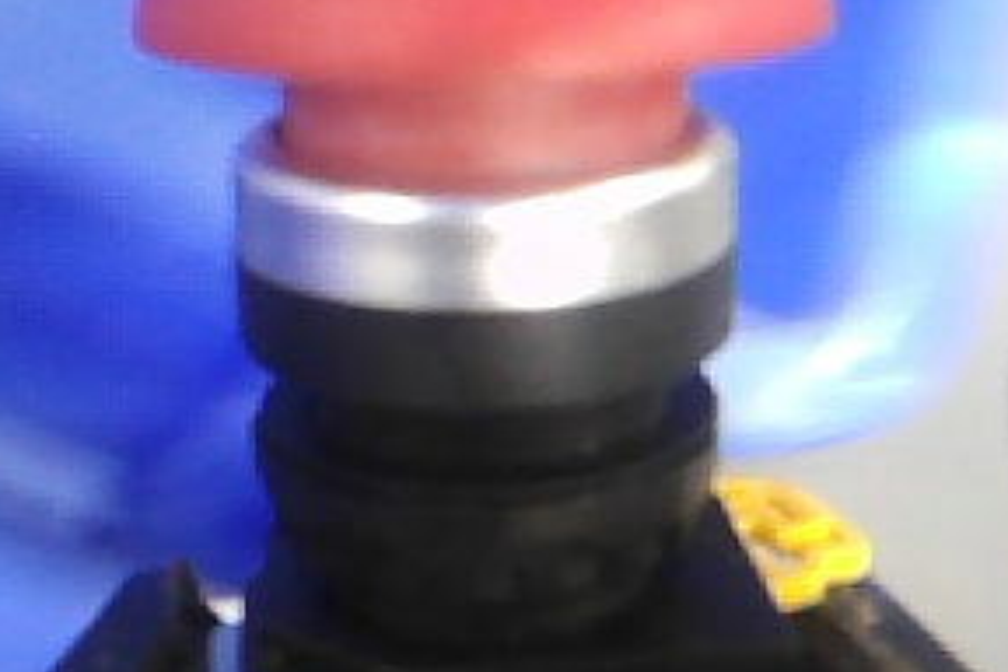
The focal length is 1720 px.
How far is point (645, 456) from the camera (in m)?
0.099
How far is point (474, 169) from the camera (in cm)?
9.1
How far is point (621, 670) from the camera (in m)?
0.096
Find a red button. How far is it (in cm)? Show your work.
Pixel: (467, 47)
Opposite edges: (148, 45), (796, 45)
Size in pixels = 796 − 148 = 648 px
Real size ≈ 3.6 cm
Depth = focal length × real size / size in pixels = 1720 × 3.6 / 648 = 9.6 cm
